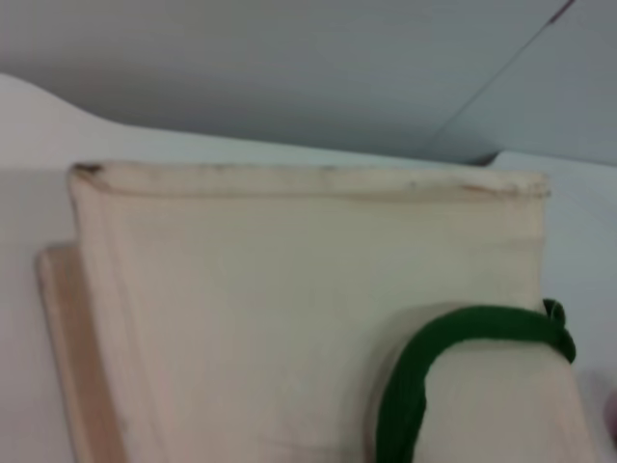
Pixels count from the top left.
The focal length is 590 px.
Guess how far point (593, 125) is from the lens.
=> Approximately 50.8 centimeters.
Guess how far point (356, 41) is from the lens.
=> Approximately 35.9 centimeters.
Guess how far point (288, 133) is from the lens.
=> Approximately 43.3 centimeters.
Guess how far point (441, 127) is from the lens.
=> Approximately 46.3 centimeters.
Guess how far point (202, 79) is from the lens.
=> Approximately 36.6 centimeters.
Guess how far point (422, 121) is from the lens.
=> Approximately 45.0 centimeters.
